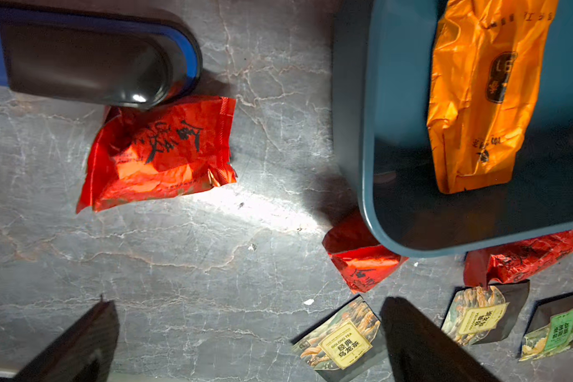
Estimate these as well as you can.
For the longest reach from an image edge to the small crinkly red foil packet located at (160, 151), should the arm enter from the right or left edge?
right
Relative to the gripper in the camera image, which side does the small crinkly red foil packet located at (160, 151) leave unoccupied, left or right?
right
